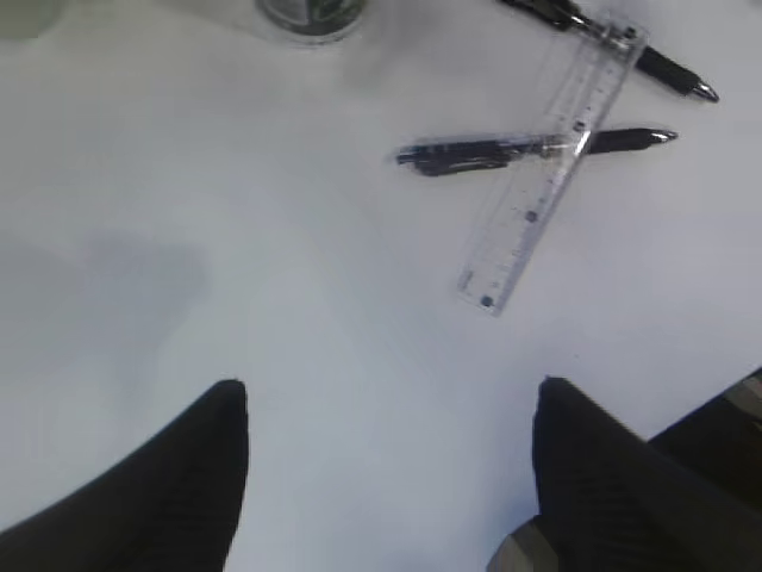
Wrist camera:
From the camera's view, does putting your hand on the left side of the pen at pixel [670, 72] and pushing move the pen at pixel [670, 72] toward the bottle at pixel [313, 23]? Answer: no
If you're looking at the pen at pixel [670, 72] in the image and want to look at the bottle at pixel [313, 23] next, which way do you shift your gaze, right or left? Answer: left
